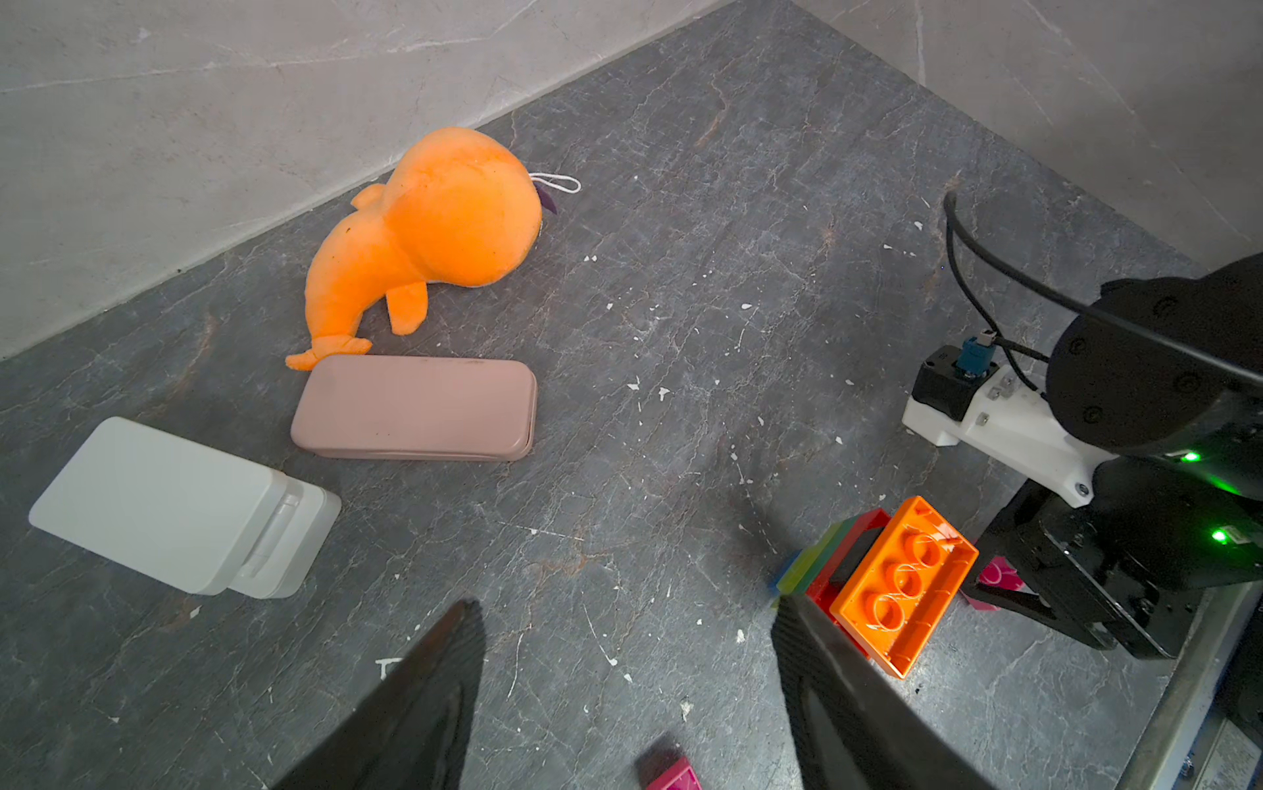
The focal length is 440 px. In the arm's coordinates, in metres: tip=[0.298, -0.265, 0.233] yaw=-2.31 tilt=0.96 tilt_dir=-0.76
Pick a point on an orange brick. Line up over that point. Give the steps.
Orange brick: pixel (901, 586)
Spot straight below the gripper: (619, 630)
Gap right in the image ≈ 0.118 m
Gap up in the image ≈ 0.014 m
Image right, in the arm's axes = (cos(yaw), sin(yaw)) = (cos(-2.31), sin(-2.31)) = (-0.674, -0.739)
Image up, in the arm's axes = (-sin(yaw), cos(yaw)) = (0.739, -0.674)
Move = gap right × image right + gap up × image up = 0.118 × (-0.674, -0.739) + 0.014 × (0.739, -0.674) = (-0.069, -0.097) m
New position = tip + move = (0.298, -0.265) + (-0.069, -0.097) = (0.229, -0.362) m
Distance to move = √((-0.069)² + (-0.097)²) = 0.119 m
Lined up before the move (within 0.02 m)? 0.119 ≥ 0.02, so no
